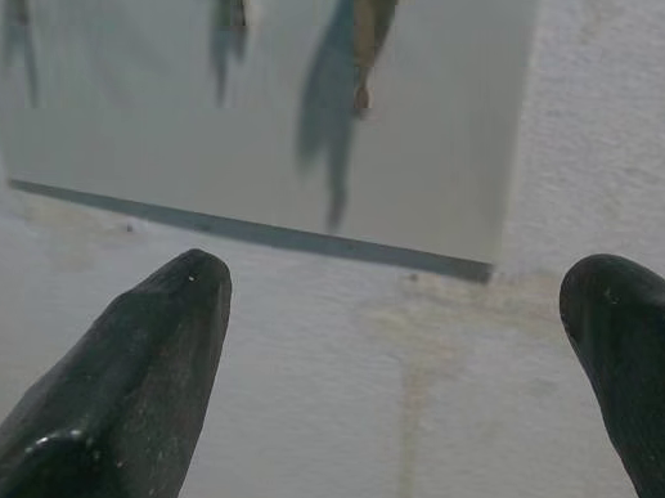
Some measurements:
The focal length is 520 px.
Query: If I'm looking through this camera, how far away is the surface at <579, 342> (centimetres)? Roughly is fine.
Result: 10 cm
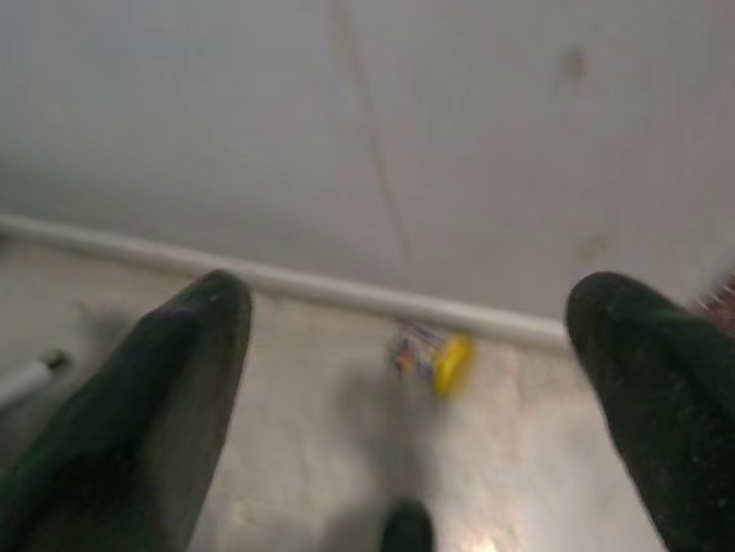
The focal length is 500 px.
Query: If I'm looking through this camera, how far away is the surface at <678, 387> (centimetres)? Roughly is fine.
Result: 7 cm
